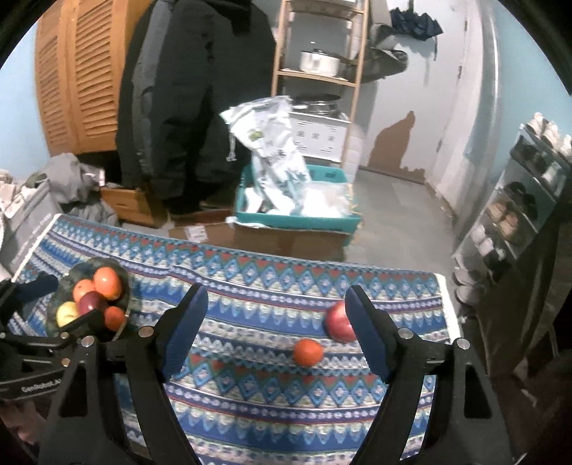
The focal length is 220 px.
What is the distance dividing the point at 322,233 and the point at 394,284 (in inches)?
10.38

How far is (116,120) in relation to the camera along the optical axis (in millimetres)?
592

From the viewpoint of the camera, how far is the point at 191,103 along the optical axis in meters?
0.503

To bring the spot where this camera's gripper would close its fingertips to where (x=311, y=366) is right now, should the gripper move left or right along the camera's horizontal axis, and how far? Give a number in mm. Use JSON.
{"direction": "right", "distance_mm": 56}

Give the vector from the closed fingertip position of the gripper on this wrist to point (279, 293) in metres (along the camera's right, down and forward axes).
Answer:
(0.004, 0.078, 0.267)

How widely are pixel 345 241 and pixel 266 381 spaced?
47.7 centimetres

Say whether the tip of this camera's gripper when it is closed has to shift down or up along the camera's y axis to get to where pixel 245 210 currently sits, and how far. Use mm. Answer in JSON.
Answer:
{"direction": "up", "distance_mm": 99}

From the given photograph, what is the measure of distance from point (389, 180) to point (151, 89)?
5.469 ft

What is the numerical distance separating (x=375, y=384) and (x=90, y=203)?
122.3 centimetres

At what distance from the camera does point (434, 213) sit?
1308 mm

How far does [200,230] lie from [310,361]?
64.4 centimetres

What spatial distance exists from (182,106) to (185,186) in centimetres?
28.7

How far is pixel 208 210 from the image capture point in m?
0.906

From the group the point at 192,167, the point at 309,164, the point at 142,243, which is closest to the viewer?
the point at 142,243

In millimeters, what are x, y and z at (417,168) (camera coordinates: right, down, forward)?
(1180, -528, 1534)

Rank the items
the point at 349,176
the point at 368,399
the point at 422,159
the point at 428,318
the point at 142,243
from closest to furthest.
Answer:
the point at 368,399 < the point at 428,318 < the point at 142,243 < the point at 349,176 < the point at 422,159

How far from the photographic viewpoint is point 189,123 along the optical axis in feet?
1.765

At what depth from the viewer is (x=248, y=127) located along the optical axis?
20.88 inches

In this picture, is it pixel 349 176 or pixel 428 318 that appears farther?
pixel 349 176

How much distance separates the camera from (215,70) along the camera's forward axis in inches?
19.19

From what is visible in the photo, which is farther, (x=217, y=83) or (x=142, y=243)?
(x=217, y=83)

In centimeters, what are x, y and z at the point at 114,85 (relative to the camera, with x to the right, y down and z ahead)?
(-57.8, -52.0, 48.9)

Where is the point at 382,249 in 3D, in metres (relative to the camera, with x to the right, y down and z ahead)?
(0.536, 0.090, 1.029)

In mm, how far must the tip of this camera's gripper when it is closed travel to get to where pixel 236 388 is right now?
254

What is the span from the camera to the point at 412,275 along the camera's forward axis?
0.413 metres

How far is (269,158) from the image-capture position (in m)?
0.583
